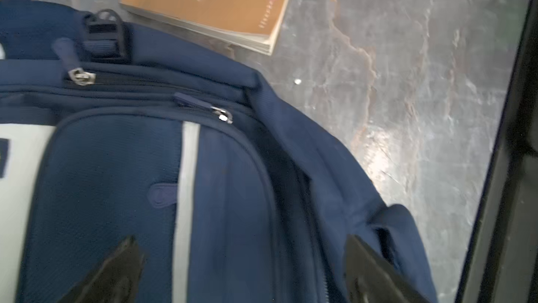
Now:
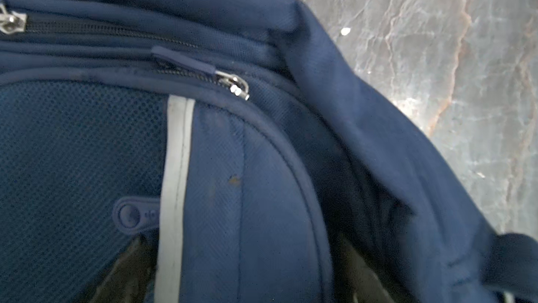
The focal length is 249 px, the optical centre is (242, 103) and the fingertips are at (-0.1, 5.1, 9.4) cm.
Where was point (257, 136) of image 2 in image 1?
[236, 144]
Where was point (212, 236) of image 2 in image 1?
[210, 204]
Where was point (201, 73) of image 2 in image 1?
[203, 108]
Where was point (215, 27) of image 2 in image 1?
[211, 80]
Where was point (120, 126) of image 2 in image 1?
[154, 141]
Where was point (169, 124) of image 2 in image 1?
[184, 139]
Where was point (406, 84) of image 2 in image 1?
[337, 115]
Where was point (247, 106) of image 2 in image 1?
[230, 127]
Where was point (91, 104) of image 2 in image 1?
[137, 128]
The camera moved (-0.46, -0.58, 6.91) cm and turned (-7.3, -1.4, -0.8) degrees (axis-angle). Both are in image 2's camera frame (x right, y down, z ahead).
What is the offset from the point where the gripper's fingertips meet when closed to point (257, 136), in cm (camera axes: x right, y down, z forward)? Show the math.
In image 1: (236, 144)
Lens distortion: small, but non-square pixels can throw off triangulation
Depth by eye: about 8.6 cm
Right of the camera = (x - centre x) * depth / focal length = (257 - 242) * 8.6 / 249 = 0.5 cm
Down from the camera = (y - centre y) * depth / focal length = (136 - 103) * 8.6 / 249 = 1.1 cm
Offset = (right, down, depth) - fingertips = (0.5, 1.1, 8.6) - (-0.1, 5.1, 9.4) = (0.6, -4.0, -0.8) cm
Would the fingertips close on that exact spot? no
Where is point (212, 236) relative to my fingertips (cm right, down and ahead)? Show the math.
In image 1: (210, 204)
Lens distortion: small
Without the rotation = (210, 204) rotated by (7.3, 1.4, 0.8) degrees = (216, 168)
Disparity in y = 168 - 236 = -68 px
Pixels from centre = 168 - 103 = 65 px
Depth = (focal length * move down - pixels from centre * move ahead) / disparity = (249 * (-0.58) - 65 * 6.91) / (-68) = (-144.42 - 449.15) / (-68) = -593.57 / (-68) = 8.7 cm
Right of the camera: about -1.1 cm
Down from the camera: about 4.3 cm
Offset = (right, down, depth) - fingertips = (-1.1, 4.3, 8.7) - (-0.1, 5.1, 9.4) = (-1.0, -0.8, -0.7) cm
Would the fingertips close on that exact spot? yes
